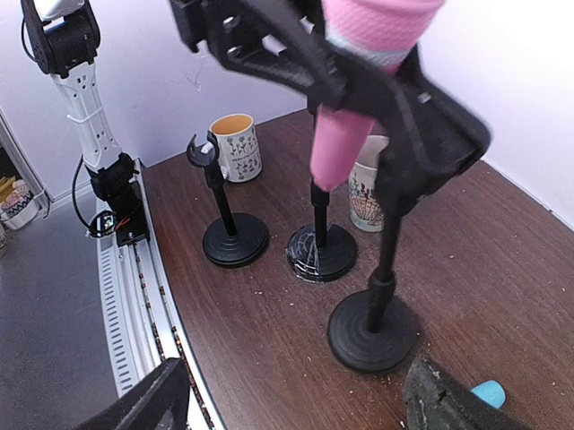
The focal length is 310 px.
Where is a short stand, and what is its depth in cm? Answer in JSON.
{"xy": [321, 253], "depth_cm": 45.1}
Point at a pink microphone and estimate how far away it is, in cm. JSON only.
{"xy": [379, 30], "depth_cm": 8.8}
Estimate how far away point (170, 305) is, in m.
0.43
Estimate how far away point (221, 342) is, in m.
0.38
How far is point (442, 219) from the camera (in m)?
0.50
